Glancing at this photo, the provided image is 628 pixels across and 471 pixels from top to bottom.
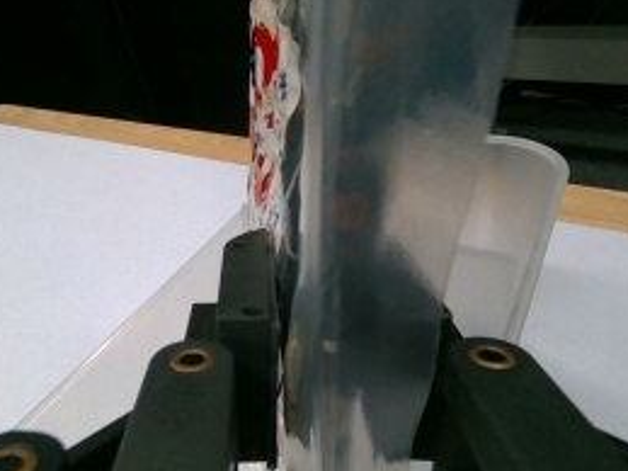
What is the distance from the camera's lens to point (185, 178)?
41.4 cm

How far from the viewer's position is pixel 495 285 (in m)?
0.28

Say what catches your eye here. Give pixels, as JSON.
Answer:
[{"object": "clear film", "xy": [381, 190]}]

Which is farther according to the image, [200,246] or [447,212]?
[200,246]

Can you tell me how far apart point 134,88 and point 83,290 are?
1.41m

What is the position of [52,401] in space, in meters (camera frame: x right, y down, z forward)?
(-0.129, 0.082, 0.247)

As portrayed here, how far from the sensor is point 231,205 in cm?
37.6

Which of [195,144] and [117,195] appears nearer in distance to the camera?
[117,195]

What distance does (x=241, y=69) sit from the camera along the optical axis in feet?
5.26

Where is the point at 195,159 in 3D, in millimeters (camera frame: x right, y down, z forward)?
(-101, -65, 440)

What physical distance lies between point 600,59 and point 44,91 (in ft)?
4.92

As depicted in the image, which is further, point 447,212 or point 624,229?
point 624,229

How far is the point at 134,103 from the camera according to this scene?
1.60 m

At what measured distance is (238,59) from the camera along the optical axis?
158.5 cm

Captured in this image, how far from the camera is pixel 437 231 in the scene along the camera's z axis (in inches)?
2.50

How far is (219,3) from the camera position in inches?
58.47

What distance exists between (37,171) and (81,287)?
19.9cm

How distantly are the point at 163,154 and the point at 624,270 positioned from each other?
349 millimetres
